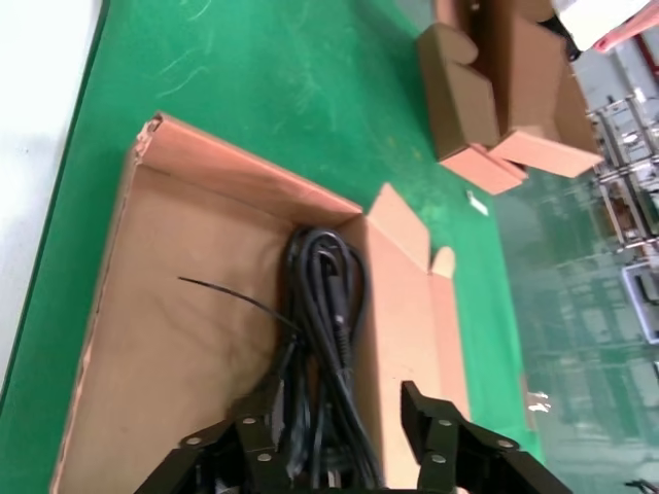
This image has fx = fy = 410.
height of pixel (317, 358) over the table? 44mm
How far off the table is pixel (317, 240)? 52mm
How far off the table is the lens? 248mm
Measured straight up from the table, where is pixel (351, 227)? 37mm
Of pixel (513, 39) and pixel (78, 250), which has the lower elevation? pixel (78, 250)
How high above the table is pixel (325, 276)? 49mm
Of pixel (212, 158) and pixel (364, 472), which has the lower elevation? pixel (212, 158)
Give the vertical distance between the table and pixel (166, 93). 0mm
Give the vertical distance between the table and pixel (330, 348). 51mm
